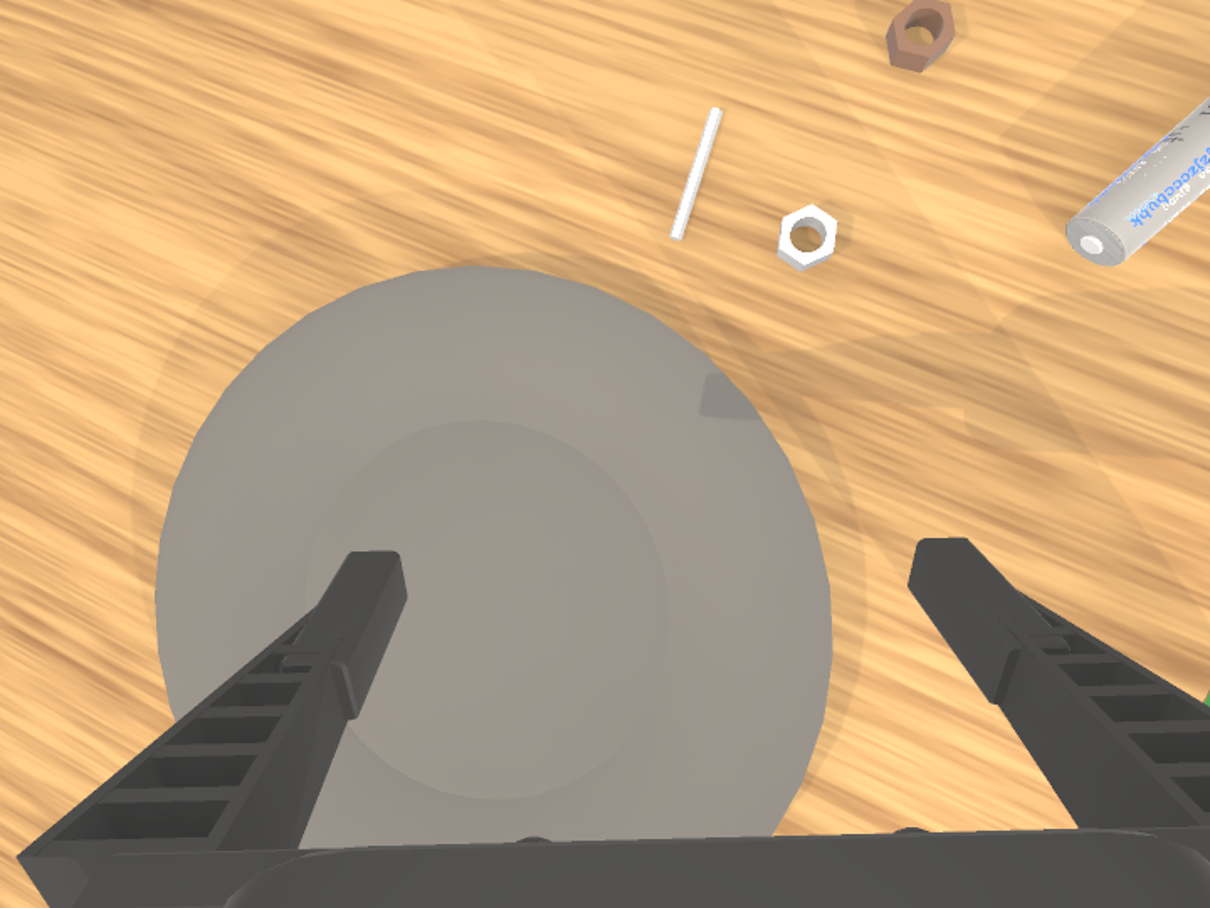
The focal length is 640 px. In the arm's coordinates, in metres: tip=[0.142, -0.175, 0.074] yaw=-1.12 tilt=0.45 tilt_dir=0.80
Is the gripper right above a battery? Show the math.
Battery: pixel (1146, 194)
Spot straight below the gripper: (678, 516)
Error right in the image: about 0.127 m
Error up in the image: about 0.088 m
Image right, in the arm's axes = (cos(yaw), sin(yaw)) = (cos(-1.12), sin(-1.12)) = (0.436, -0.900)
Image up, in the arm's axes = (-sin(yaw), cos(yaw)) = (0.900, 0.436)
Move = error right * image right + error up * image up = 0.127 * (0.436, -0.900) + 0.088 * (0.900, 0.436) = (0.135, -0.076) m
Target = tip + move = (0.142, -0.175) + (0.135, -0.076) = (0.277, -0.251) m
Length of the move = sqrt(0.135^2 + (-0.076)^2) = 0.155 m
Lined up (within 0.02 m)? 0.155 >= 0.02, so no
